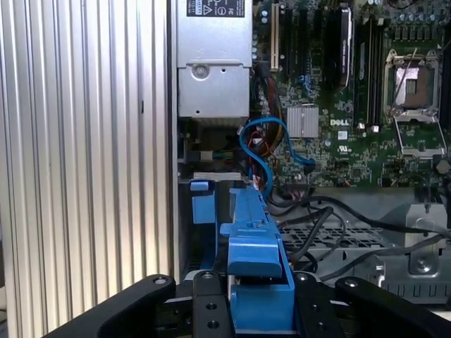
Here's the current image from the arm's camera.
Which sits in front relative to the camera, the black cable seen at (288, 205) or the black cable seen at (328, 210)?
black cable seen at (328, 210)
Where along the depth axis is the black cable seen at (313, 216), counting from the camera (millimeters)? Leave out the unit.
410
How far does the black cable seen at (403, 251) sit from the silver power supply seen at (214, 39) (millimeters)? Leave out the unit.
289
